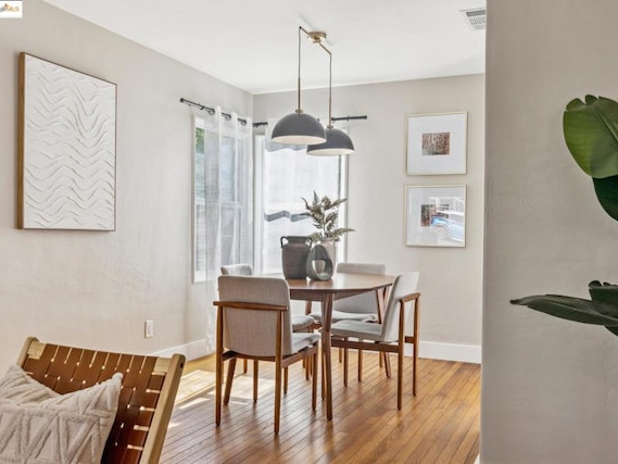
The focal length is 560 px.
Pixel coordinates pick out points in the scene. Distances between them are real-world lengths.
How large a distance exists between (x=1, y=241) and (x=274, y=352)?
5.66ft

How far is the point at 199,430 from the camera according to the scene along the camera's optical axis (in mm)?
3186

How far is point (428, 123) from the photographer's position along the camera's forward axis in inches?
201

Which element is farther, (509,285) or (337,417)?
(337,417)

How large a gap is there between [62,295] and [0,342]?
19.5 inches

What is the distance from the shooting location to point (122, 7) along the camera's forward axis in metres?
3.56

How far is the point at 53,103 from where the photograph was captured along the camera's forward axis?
11.7 feet

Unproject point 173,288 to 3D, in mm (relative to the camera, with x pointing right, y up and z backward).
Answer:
(-1146, -477, -4734)

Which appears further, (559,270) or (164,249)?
(164,249)

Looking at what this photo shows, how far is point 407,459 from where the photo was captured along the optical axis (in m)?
2.82

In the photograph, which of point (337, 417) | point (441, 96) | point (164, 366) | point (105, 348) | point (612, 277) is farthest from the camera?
point (441, 96)

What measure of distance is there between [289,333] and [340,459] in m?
0.73

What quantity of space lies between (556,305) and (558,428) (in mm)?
799

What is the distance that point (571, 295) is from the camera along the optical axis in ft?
7.40

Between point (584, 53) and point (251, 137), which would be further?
point (251, 137)

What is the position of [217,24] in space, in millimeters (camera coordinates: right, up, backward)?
(-626, 1423, -3840)

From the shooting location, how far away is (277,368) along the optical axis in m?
3.11

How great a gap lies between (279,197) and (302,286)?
2.35 meters

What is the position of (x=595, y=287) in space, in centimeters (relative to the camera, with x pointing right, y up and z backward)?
(95, -18, -184)

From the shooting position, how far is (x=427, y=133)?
510 cm

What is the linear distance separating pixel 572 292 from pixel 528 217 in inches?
13.7

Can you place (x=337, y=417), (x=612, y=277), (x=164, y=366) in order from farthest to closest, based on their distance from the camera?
(x=337, y=417), (x=612, y=277), (x=164, y=366)

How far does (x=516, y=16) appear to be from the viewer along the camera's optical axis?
2.32 m
